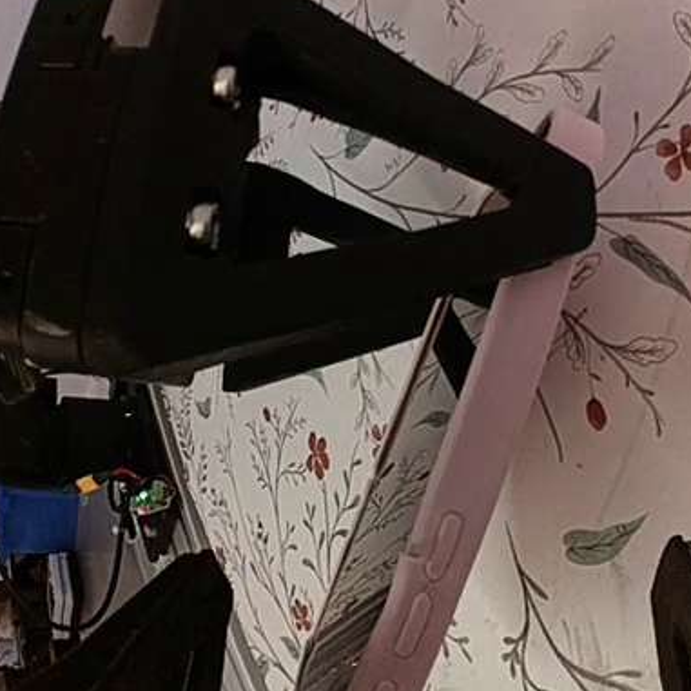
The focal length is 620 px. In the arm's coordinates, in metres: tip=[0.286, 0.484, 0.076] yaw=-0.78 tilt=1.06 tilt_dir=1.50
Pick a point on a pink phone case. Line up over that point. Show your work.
Pink phone case: pixel (496, 399)
Spot straight below the gripper: (437, 587)
Offset right in the picture: about 0.007 m
Offset up in the picture: about 0.031 m
Picture right, in the arm's axes = (cos(yaw), sin(yaw)) = (cos(-0.78), sin(-0.78)) = (0.711, -0.703)
Picture up, in the arm's axes = (-sin(yaw), cos(yaw)) = (0.703, 0.711)
Move = offset right * picture right + offset up * picture up = 0.007 * (0.711, -0.703) + 0.031 * (0.703, 0.711) = (0.027, 0.017) m
Target = tip + move = (0.286, 0.484) + (0.027, 0.017) = (0.313, 0.501) m
Length of the move = sqrt(0.027^2 + 0.017^2) = 0.032 m
Already lined up (within 0.02 m)? 0.032 >= 0.02, so no
